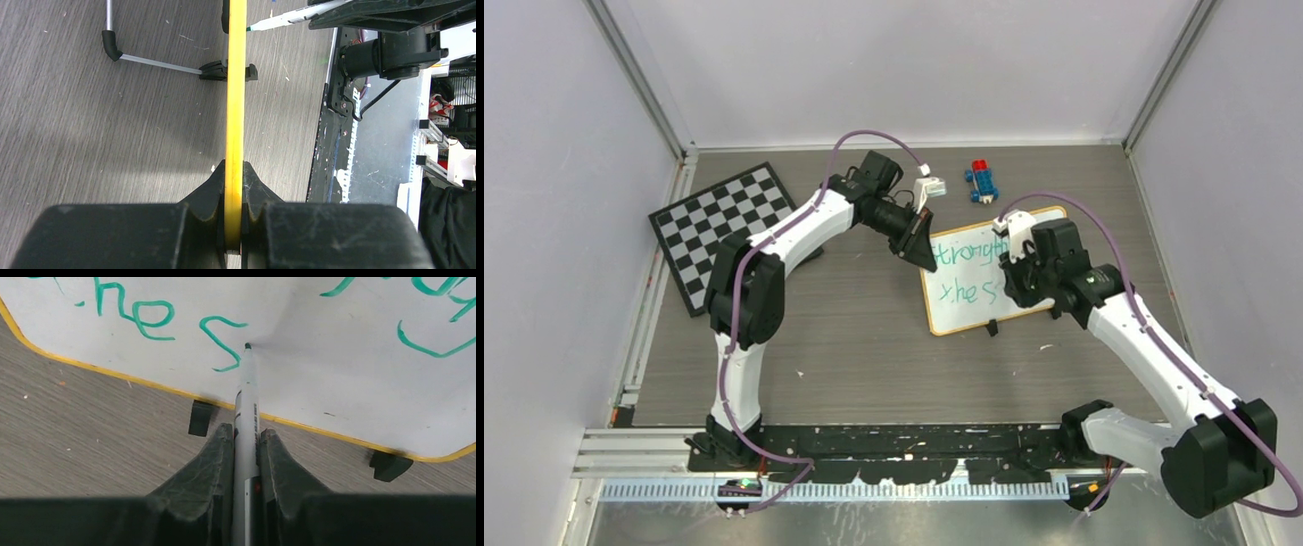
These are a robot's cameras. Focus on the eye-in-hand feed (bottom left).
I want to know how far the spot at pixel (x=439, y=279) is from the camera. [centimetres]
11.9 cm
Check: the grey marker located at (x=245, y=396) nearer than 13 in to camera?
yes
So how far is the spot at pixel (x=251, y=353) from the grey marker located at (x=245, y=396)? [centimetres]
3.3 cm
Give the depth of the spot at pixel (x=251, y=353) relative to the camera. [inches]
6.9 in
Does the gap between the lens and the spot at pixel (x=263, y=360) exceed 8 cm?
yes
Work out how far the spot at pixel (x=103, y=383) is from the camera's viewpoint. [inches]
10.8 in
